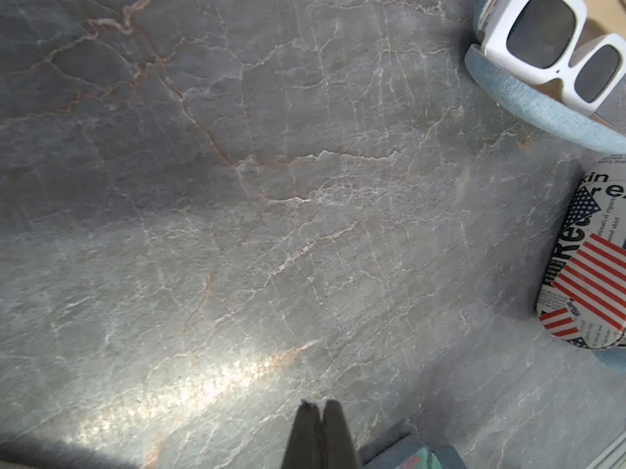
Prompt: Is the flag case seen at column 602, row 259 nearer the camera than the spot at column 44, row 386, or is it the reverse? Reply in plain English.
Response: The spot at column 44, row 386 is closer to the camera.

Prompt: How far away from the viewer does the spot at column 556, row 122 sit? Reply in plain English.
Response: The spot at column 556, row 122 sits about 183 mm away.

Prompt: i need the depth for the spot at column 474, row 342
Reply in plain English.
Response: Looks like 261 mm.

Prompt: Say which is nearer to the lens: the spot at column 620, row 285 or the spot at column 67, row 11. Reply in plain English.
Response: That's the spot at column 67, row 11.

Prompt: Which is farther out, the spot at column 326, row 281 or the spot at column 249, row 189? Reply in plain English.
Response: The spot at column 326, row 281 is farther.

